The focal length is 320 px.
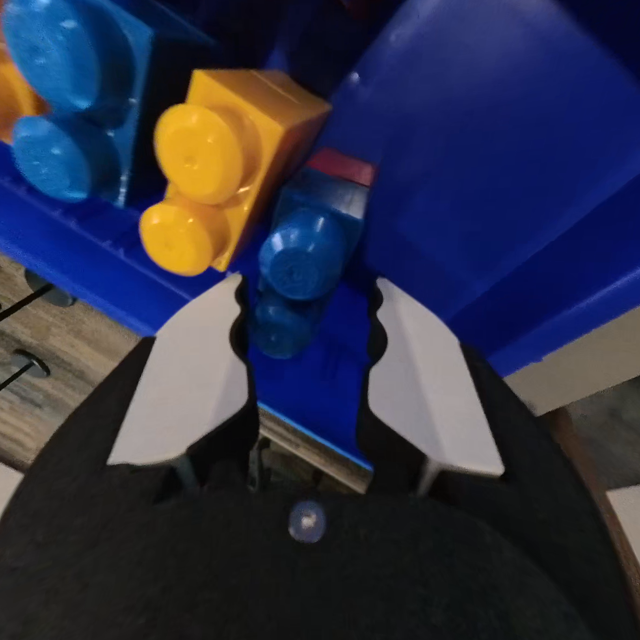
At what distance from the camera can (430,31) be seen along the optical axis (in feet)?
0.419

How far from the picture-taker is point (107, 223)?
5.63 inches

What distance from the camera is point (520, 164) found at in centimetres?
15.1

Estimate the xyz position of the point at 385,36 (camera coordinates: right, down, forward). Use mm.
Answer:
(28, -123, 131)

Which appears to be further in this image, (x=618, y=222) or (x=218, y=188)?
(x=618, y=222)

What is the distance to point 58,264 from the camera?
12.3 centimetres

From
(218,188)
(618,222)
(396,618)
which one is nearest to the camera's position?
(396,618)

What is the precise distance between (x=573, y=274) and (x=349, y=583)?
0.533 ft

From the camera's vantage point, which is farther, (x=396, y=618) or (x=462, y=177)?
(x=462, y=177)

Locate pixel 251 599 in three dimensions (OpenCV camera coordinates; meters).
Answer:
(-0.009, 0.036, 0.044)

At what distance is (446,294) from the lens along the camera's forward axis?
0.664ft

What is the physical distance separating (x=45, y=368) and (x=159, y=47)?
2508 mm

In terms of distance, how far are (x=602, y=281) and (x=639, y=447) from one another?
5.369ft

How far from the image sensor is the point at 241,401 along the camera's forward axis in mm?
73

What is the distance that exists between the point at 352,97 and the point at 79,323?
1.932 m

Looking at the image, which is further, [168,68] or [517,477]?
[168,68]

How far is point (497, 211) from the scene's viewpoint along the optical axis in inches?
6.53

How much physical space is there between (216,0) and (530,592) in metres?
0.214

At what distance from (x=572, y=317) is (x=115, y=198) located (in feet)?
0.648

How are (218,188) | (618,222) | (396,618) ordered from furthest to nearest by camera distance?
(618,222), (218,188), (396,618)

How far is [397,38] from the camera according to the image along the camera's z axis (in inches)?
5.15

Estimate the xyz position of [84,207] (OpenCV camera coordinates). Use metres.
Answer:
(-0.109, -0.052, 0.140)

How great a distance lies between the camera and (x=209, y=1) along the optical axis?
0.134m
